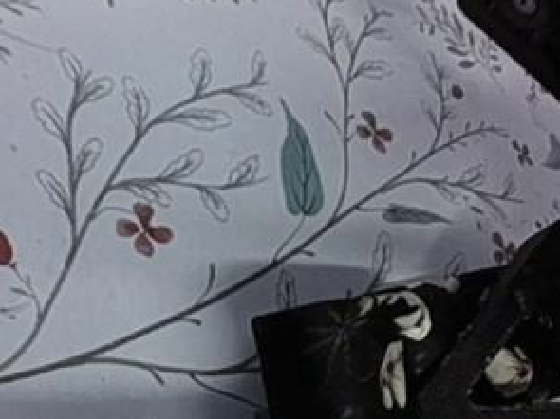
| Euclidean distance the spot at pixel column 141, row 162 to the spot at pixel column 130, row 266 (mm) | 26 |
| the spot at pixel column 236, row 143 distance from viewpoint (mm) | 165 |
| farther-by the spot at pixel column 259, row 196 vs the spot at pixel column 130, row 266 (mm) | 28 |
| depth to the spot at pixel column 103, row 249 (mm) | 133 |
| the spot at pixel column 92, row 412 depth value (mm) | 117 |
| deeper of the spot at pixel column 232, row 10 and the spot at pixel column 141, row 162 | spot at pixel column 232, row 10 |
